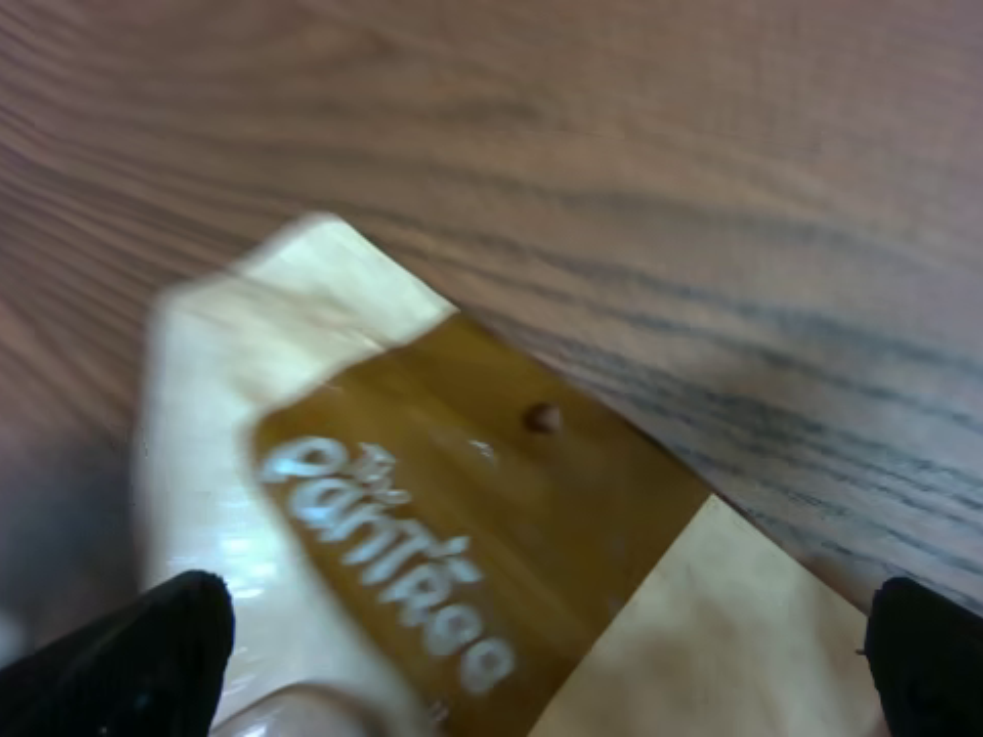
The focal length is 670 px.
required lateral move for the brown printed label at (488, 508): left
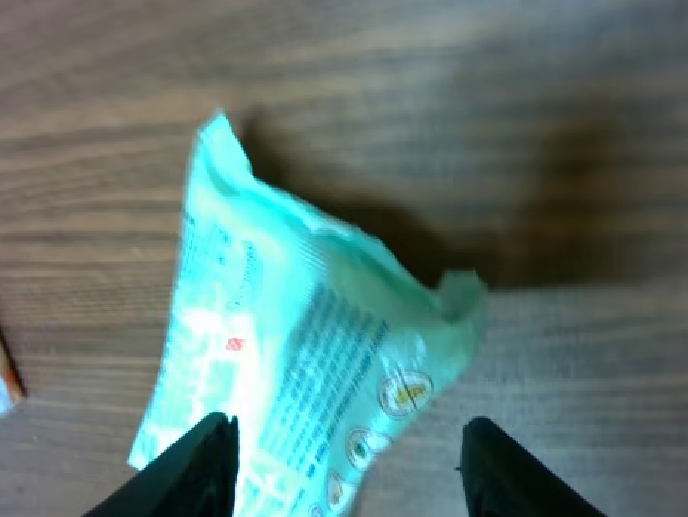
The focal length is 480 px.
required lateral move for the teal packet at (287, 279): left
